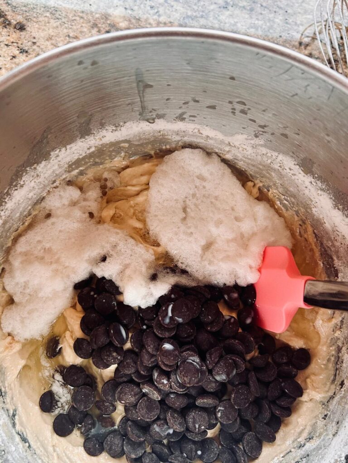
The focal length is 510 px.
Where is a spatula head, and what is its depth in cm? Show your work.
Pixel: (278, 289)
Endpoints: (275, 332), (282, 247)
Apparent span = √((282 − 275)² + (332 − 247)²) = 85 px
Real span ≈ 5.3 cm
Depth = focal length × real span ÷ apparent span = 510 × 5.3 ÷ 85 = 31.8 cm
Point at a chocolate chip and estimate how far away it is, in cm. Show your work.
Pixel: (191, 370)
Endpoints: (185, 352), (196, 385)
Apparent span = √((196 − 185)² + (385 − 352)²) = 35 px
Real span ≈ 2.0 cm
Depth = focal length × real span ÷ apparent span = 510 × 2.0 ÷ 35 = 29.1 cm
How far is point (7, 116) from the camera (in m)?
0.257
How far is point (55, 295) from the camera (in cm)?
33.4
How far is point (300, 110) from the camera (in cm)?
26.7
